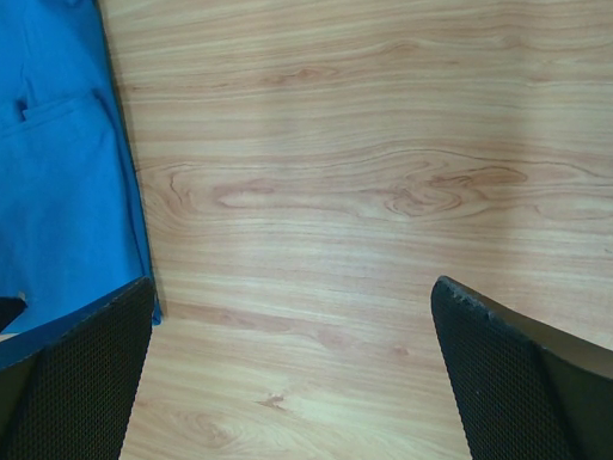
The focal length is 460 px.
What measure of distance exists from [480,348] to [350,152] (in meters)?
0.202

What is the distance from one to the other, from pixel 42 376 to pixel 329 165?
0.240 metres

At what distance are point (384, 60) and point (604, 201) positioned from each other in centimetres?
14.6

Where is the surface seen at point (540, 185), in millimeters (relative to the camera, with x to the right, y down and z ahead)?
(131, -25, 259)

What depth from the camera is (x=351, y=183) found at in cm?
30.1

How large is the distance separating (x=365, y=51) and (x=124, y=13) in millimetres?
194

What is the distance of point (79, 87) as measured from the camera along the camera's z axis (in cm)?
35.1

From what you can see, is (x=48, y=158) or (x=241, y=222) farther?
(x=48, y=158)

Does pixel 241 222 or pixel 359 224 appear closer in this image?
pixel 359 224

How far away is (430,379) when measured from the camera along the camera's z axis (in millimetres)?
301

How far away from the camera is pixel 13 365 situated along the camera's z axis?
0.079m

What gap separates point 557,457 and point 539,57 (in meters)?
0.230

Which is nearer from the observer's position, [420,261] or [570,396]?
[570,396]

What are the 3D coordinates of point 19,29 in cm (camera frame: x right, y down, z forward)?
(-23.8, -16.7, 37.4)

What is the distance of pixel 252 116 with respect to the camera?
32.0cm

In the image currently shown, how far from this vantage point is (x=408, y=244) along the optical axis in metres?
0.293

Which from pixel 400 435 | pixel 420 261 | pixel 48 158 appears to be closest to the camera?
pixel 420 261

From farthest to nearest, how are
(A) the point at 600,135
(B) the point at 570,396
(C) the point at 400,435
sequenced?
(C) the point at 400,435, (A) the point at 600,135, (B) the point at 570,396

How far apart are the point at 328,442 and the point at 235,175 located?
0.677ft

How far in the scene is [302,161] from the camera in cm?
31.1

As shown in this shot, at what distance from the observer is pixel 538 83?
252mm

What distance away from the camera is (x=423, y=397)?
0.305 meters

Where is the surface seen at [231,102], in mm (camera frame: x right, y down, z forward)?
(-53, -90, 325)
